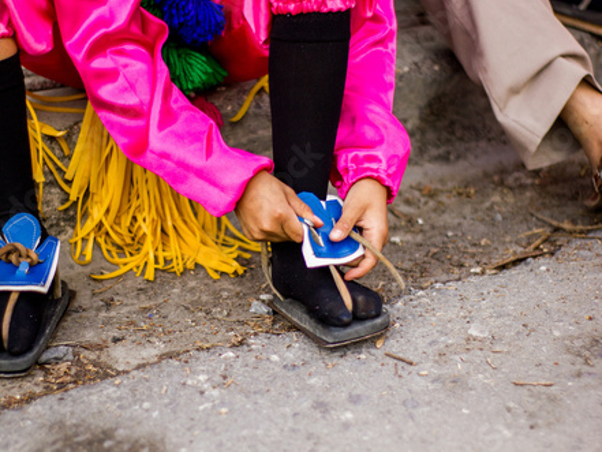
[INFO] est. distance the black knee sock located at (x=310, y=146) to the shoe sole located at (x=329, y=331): 9.2 inches
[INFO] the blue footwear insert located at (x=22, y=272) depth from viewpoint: 46.8 inches
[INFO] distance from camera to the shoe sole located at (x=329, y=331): 46.5 inches
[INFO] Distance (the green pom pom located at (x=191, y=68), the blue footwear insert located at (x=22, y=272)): 15.0 inches
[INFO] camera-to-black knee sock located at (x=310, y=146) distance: 47.6 inches
